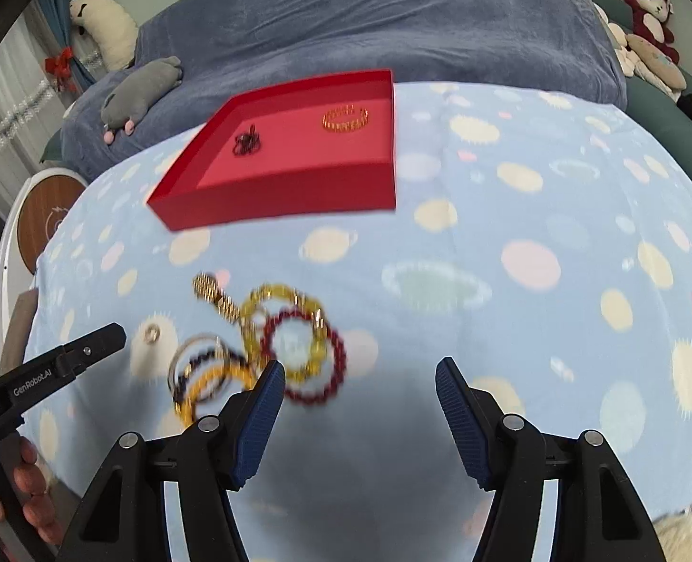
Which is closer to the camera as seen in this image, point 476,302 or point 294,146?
point 476,302

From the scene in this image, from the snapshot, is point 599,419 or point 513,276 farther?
point 513,276

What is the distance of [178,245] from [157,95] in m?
1.134

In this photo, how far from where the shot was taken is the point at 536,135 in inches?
10.73

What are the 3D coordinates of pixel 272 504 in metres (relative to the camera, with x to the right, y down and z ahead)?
(-0.045, 0.129, 0.132)

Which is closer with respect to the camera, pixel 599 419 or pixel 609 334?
pixel 599 419

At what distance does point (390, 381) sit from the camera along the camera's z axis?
0.163 m

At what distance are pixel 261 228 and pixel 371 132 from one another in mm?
170

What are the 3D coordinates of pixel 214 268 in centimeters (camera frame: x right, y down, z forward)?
(-11.4, -1.2, 23.8)

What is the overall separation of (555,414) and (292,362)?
167mm

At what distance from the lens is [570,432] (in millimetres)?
119

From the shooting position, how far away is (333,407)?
0.160m

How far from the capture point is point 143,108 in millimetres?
809

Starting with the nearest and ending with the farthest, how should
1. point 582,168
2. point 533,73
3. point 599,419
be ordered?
point 599,419 < point 582,168 < point 533,73

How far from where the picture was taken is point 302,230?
0.786 ft

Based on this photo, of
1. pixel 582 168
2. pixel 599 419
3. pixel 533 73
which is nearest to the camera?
pixel 599 419

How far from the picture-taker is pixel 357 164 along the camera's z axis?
0.647 ft

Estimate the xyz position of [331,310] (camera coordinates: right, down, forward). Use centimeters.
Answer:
(-1.0, 2.0, 19.5)

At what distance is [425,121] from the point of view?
1.018 feet

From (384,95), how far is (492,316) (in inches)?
13.28

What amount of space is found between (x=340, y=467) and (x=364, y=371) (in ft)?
0.193

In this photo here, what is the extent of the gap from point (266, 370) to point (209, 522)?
0.224 ft

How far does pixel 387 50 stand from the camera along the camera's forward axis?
66.9cm
